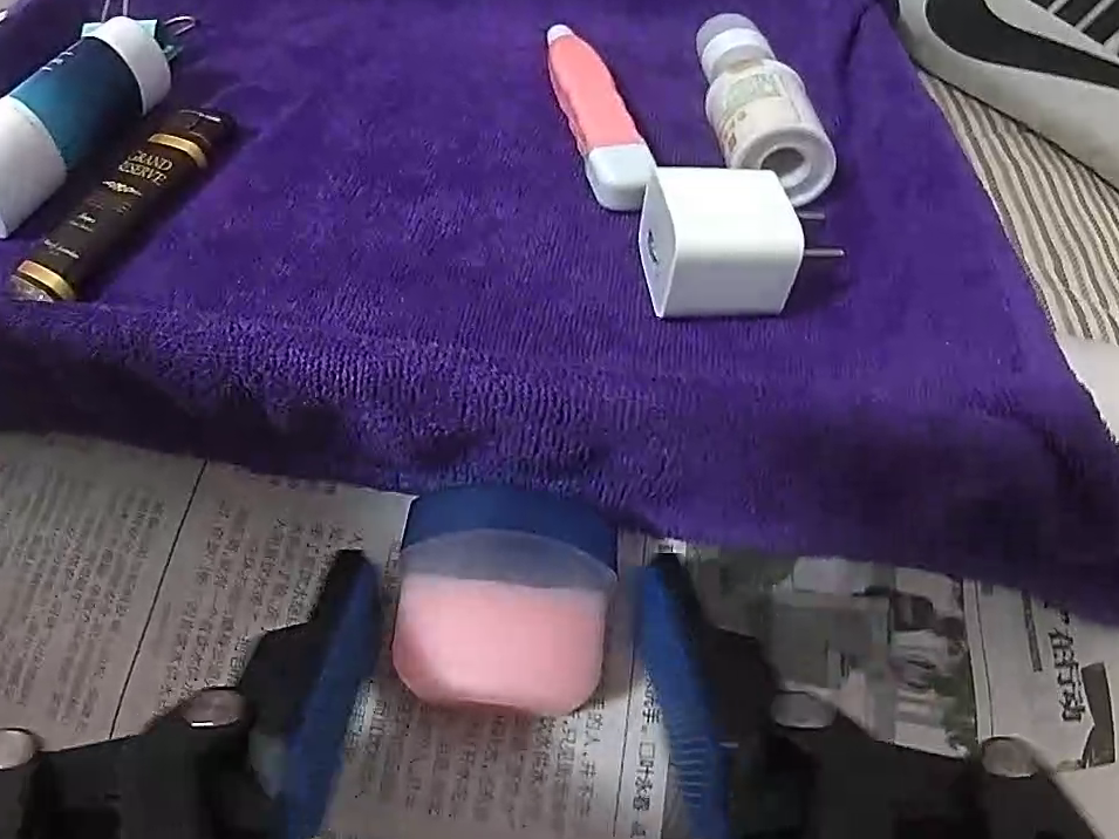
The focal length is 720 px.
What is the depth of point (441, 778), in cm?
10.6
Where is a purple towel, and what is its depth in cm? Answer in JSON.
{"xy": [400, 292], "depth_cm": 16.0}
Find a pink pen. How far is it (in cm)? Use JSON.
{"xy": [621, 164], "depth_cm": 16.9}
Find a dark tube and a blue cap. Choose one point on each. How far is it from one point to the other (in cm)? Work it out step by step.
Dark tube: at (178, 149), depth ≈ 18.1 cm
Blue cap: at (478, 509), depth ≈ 11.5 cm
Offset in the image plane ≈ 12.4 cm
Depth offset = 18.1 - 11.5 = 6.6 cm
Straight-line distance = √(offset in the image plane² + depth offset²) = √(12.4² + 6.6²) = 14.0 cm
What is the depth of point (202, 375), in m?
0.113
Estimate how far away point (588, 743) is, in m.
0.109
